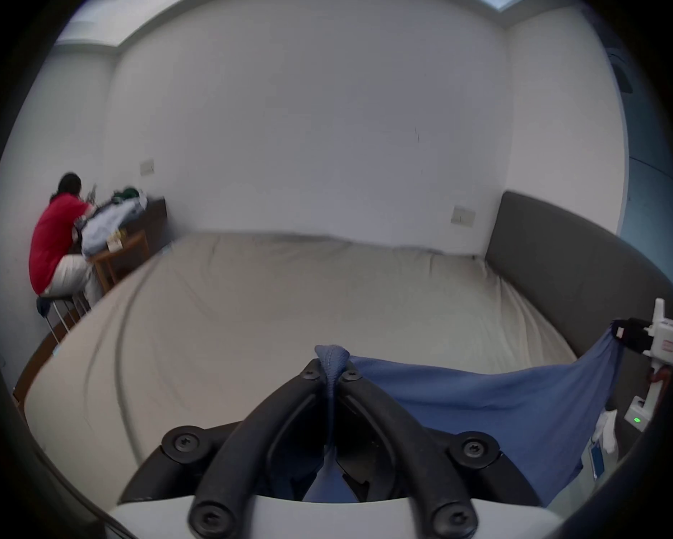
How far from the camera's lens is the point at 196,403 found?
0.995 ft

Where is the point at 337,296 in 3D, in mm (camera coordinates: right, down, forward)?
(4, 94, 706)

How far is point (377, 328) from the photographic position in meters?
0.58

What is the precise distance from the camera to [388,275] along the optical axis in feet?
2.86

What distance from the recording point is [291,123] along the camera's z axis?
889 mm

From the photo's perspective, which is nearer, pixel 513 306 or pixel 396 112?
pixel 513 306

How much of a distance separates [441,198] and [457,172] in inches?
7.51

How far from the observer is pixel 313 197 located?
108.4 cm

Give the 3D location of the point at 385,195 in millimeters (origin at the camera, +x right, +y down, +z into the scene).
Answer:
(275, -409, 1069)

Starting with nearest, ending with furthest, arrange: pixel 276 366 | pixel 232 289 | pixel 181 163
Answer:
1. pixel 276 366
2. pixel 232 289
3. pixel 181 163

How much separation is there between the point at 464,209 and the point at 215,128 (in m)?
1.58

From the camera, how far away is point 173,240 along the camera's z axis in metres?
1.21

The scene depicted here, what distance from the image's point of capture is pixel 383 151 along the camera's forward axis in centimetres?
95.4

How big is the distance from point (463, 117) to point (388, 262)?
3.211 feet

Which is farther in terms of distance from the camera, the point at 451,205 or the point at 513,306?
the point at 451,205

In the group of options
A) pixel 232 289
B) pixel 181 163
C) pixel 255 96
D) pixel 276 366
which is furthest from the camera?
pixel 181 163

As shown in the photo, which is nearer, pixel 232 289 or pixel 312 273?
pixel 232 289

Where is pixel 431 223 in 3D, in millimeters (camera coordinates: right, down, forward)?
(575, -276, 1130)

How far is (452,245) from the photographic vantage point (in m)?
1.19

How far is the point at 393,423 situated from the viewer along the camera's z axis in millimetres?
54

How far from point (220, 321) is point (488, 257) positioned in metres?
1.48

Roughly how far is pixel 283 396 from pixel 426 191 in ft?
3.98

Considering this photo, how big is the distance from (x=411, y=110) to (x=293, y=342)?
3.958ft
